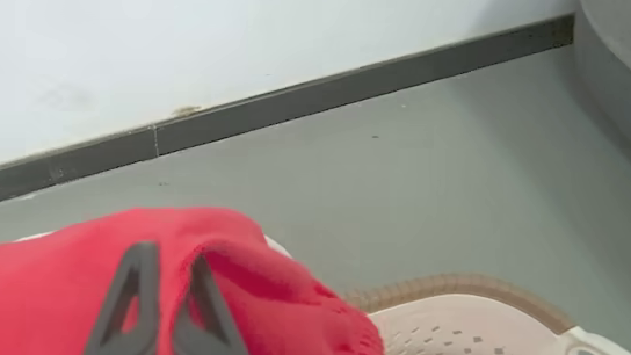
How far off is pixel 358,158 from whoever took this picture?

59.9 centimeters.

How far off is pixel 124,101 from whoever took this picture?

49.9 centimeters.

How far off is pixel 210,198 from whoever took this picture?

54.4 centimeters.

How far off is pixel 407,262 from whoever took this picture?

53.6 centimeters.

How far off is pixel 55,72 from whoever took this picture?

43.6 centimeters.

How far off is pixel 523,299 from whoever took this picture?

34.6 centimeters.

